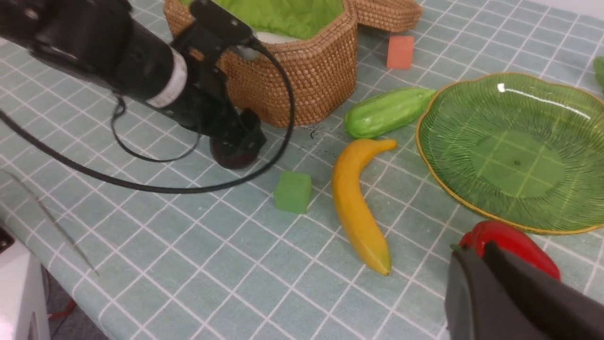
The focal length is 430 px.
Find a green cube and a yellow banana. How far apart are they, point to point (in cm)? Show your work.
Green cube: pixel (292, 192), depth: about 48.4 cm
Yellow banana: pixel (365, 237), depth: about 44.5 cm
Difference across the image: about 9.0 cm
Depth difference = 48.4 - 44.5 = 3.9 cm
Distance = sqrt(difference across the image^2 + depth difference^2) = sqrt(9.0^2 + 3.9^2) = 9.8 cm
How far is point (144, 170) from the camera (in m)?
0.565
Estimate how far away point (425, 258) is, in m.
0.457
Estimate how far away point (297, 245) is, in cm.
47.8
